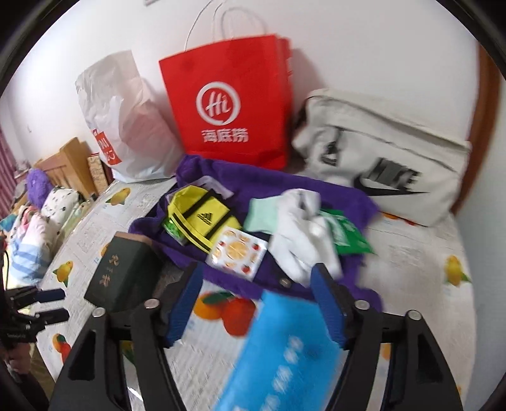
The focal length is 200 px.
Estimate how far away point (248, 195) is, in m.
0.349
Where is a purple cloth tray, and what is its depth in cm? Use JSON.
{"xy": [248, 181], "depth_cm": 36.0}
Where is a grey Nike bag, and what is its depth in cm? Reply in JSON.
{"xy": [360, 142], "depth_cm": 25.4}
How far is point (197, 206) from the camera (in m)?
0.284
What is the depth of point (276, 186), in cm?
34.4
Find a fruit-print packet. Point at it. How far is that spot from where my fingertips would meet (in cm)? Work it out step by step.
Where the fingertips would meet: pixel (258, 268), depth: about 12.9 cm
Fruit-print packet: pixel (237, 253), depth: about 25.4 cm
Ahead = object depth - fingertip depth = 25.4 - 12.9 = 12.5 cm
Right of the fingertips: about -2.6 cm
Down from the fingertips: about 1.4 cm
Total distance = sqrt(ahead^2 + right^2 + down^2) = sqrt(12.5^2 + (-2.6)^2 + 1.4^2) = 12.8 cm
